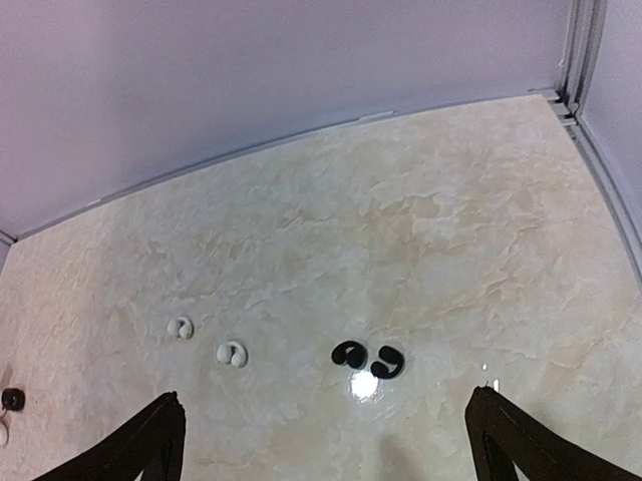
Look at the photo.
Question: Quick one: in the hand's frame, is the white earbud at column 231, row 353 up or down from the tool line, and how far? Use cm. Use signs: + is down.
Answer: 13.6

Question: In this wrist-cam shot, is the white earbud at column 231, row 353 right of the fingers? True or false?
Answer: False.

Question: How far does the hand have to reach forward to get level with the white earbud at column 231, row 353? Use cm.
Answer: 16.7

